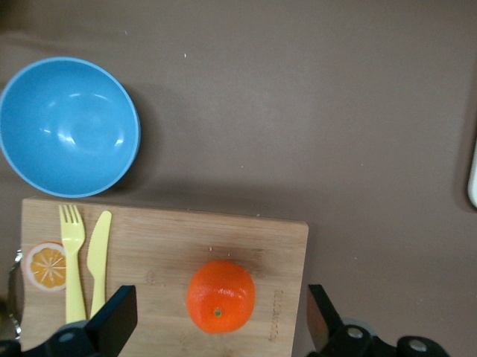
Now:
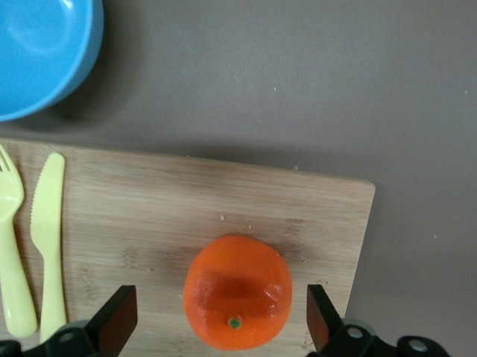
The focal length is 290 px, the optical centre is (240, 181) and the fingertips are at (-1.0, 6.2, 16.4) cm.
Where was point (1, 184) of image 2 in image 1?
[73, 231]
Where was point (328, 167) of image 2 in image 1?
[278, 214]
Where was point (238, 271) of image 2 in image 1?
[219, 281]
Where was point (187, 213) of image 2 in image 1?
[188, 246]
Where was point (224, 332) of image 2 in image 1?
[211, 318]
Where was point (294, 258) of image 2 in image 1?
[258, 275]
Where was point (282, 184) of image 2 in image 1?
[248, 226]
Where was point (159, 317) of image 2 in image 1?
[169, 319]
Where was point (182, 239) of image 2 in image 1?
[184, 264]
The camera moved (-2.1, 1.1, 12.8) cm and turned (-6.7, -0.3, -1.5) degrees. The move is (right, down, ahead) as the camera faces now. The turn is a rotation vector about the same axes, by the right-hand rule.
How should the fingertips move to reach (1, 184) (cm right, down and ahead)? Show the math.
Match in image 1: (73, 231)
Lens distortion: small
Without the rotation = (73, 231) rotated by (6.7, 0.3, 1.5) degrees = (76, 192)
Shift in x = 76 - 1 = 75 px
Pixels from centre = 76 - 240 = -164 px
Depth = (focal length × move right - pixels from centre × move ahead) / shift = (290 × (-2.1) - (-164) × 12.8) / 75 = (-609 - (-2099.2)) / 75 = 1490.2 / 75 = 19.9 cm
Right of the camera ≈ -16.6 cm
Down from the camera ≈ 0.2 cm
From the fingertips = (right, down, depth) - fingertips = (-16.6, 0.2, 19.9) - (-1.0, 6.2, 16.4) = (-15.6, -6.0, 3.5) cm
Between the fingers? no
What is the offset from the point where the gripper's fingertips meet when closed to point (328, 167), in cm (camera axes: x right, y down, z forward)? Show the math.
Match in image 1: (278, 214)
Lens distortion: small
Without the rotation = (278, 214) rotated by (6.7, 0.3, 1.5) degrees = (279, 181)
Shift in x = 279 - 328 = -49 px
Pixels from centre = 279 - 240 = 39 px
Depth = (focal length × move right - pixels from centre × move ahead) / shift = (290 × (-2.1) - 39 × 12.8) / (-49) = (-609 - 499.2) / (-49) = -1108.2 / (-49) = 22.6 cm
Right of the camera = (x - centre x) × depth / focal length = (328 - 240) × 22.6 / 290 = 6.9 cm
Down from the camera = (y - centre y) × depth / focal length = (167 - 181) × 22.6 / 290 = -1.1 cm
From the fingertips = (right, down, depth) - fingertips = (6.9, -1.1, 22.6) - (-1.0, 6.2, 16.4) = (7.9, -7.3, 6.2) cm
Between the fingers? no
